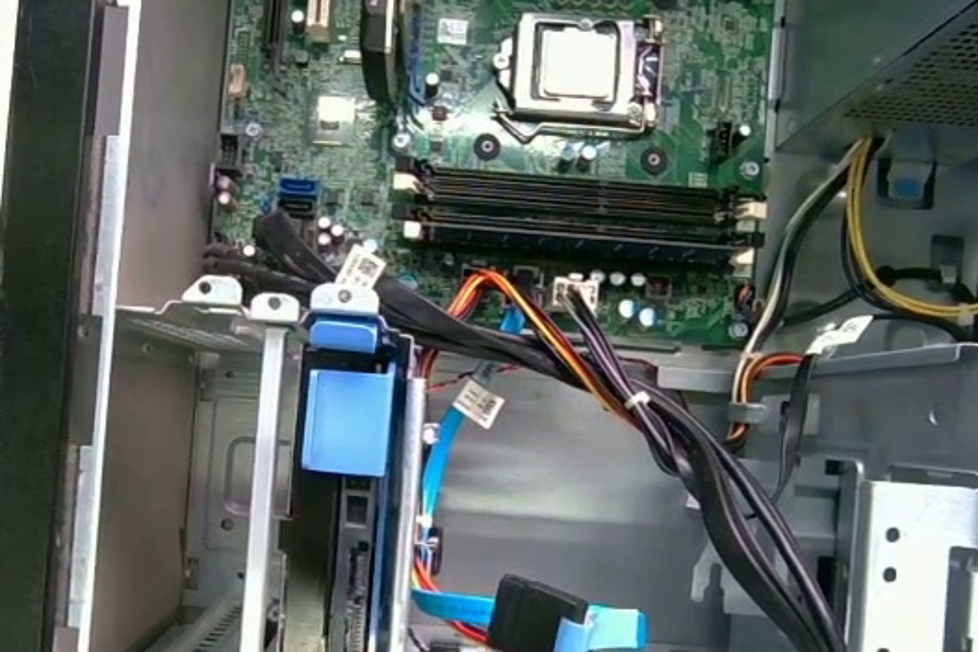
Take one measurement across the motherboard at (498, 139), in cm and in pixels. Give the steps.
Physical size ~ 24.6 cm
Edges: (222, 127), (763, 152)
Size in pixels = sqrt((763 - 222)**2 + (152 - 127)**2) = 542 px
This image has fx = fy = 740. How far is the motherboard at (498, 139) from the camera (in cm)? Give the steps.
Distance = focal length * physical size / size in pixels = 740 * 24.6 / 542 = 33.6 cm
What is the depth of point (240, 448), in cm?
34.4
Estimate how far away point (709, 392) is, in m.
0.339
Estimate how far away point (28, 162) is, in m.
0.172
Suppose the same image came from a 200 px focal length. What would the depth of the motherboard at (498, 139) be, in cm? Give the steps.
Distance = focal length * physical size / size in pixels = 200 * 24.6 / 542 = 9.1 cm
